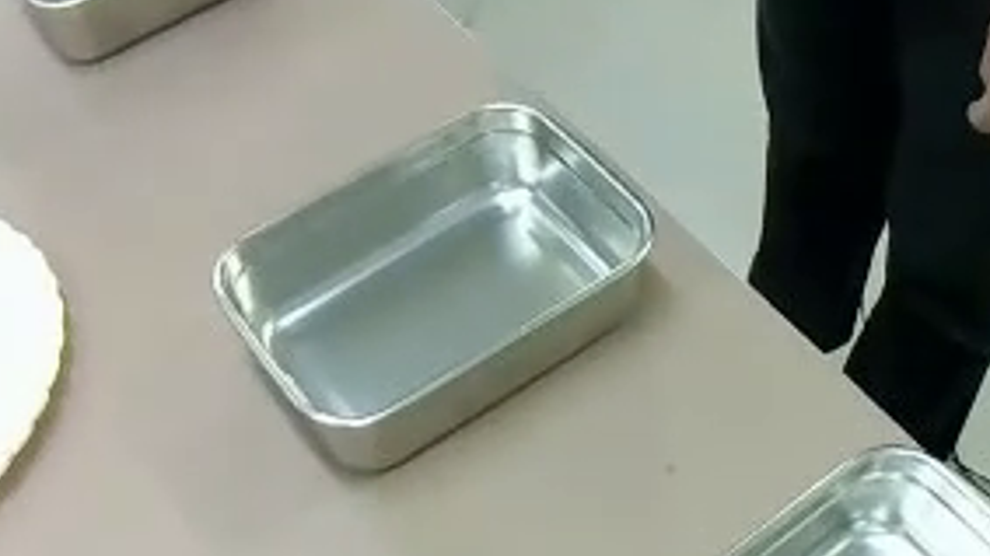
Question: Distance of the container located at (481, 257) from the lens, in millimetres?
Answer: 631 millimetres.

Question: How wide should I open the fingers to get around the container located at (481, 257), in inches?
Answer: 7.5 inches.

